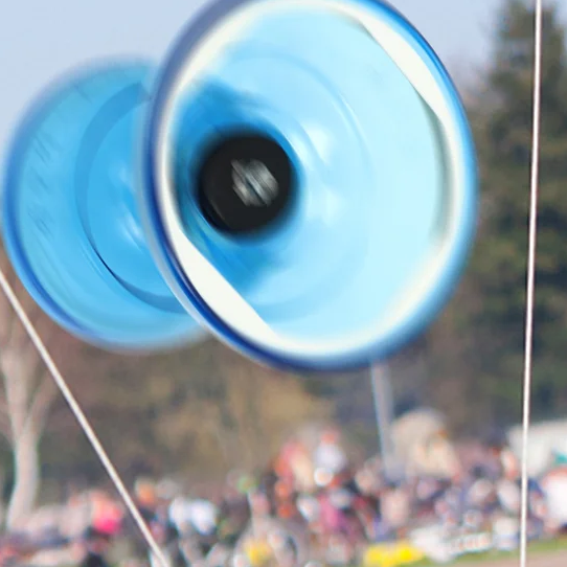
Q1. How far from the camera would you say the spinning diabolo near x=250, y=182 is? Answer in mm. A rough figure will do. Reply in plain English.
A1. Looking through the camera, the spinning diabolo near x=250, y=182 is about 1021mm away.

